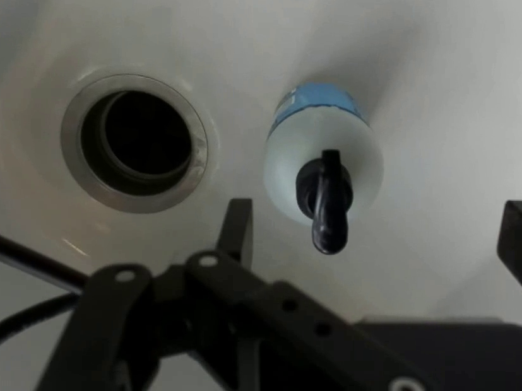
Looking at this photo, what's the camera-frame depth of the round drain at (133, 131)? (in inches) The camera is 14.7 in from the round drain at (133, 131).
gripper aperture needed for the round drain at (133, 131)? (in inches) I'd estimate 4.5 in.
